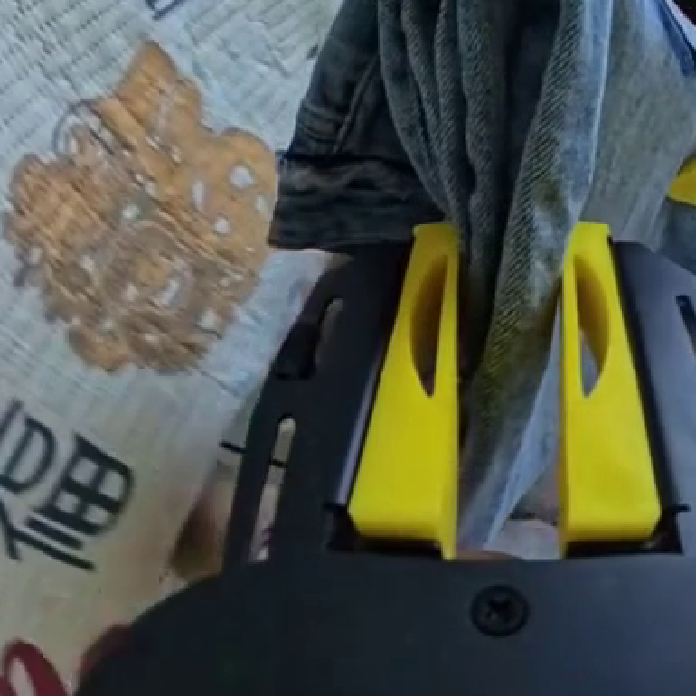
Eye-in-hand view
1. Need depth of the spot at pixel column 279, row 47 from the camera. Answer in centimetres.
About 30.3 centimetres from the camera.
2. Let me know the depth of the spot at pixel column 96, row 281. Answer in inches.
The depth is 9.6 inches.
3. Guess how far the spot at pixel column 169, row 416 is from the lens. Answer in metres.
Roughly 0.282 metres.
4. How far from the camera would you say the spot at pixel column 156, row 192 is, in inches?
Around 10.3 inches.
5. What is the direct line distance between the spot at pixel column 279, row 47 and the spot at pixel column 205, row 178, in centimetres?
Roughly 10.6 centimetres.
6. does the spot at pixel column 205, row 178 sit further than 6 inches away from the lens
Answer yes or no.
Yes.
